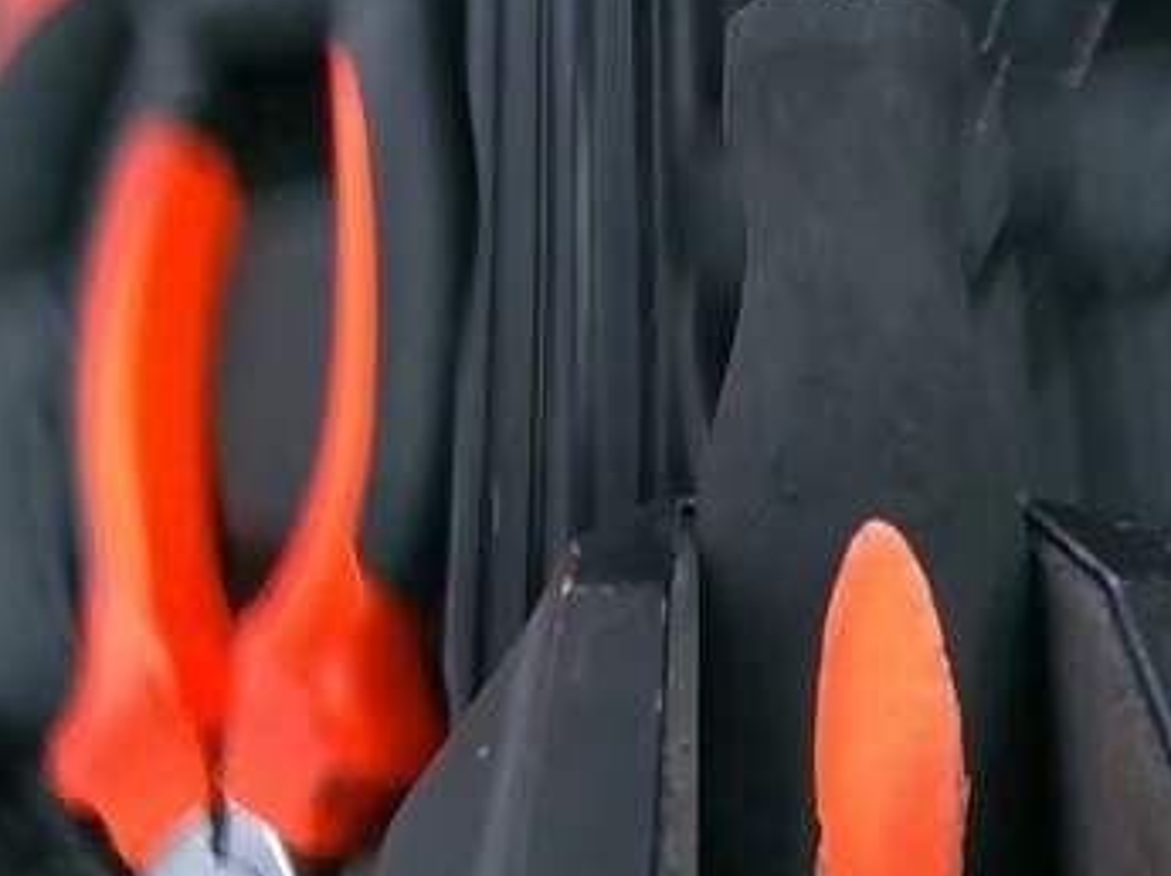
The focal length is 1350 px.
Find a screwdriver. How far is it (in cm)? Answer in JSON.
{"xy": [874, 779], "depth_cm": 7.6}
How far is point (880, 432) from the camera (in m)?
0.082
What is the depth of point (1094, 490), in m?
0.123
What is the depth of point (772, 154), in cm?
9.2
